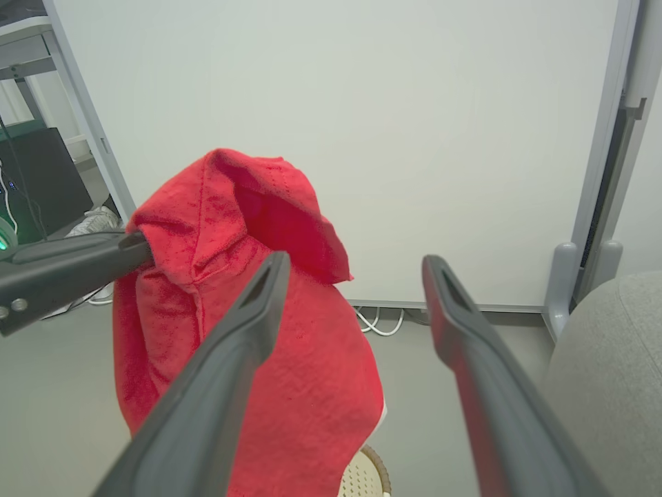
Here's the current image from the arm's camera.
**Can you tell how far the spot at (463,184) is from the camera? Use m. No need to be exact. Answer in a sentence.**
The camera sees the spot at (463,184) at a depth of 0.61 m.

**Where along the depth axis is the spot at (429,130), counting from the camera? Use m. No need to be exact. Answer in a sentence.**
Relative to the camera, the spot at (429,130) sits at a depth of 0.57 m.

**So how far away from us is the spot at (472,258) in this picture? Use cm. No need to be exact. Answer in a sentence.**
From where the picture was taken, the spot at (472,258) is about 68 cm away.

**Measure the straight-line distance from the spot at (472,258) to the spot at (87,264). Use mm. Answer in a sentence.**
The spot at (87,264) lies at a distance from the spot at (472,258) of about 668 mm.

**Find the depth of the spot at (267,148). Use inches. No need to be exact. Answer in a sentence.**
Along the camera's viewing axis, the spot at (267,148) is 26 in out.

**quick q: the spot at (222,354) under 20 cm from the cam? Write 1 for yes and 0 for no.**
1

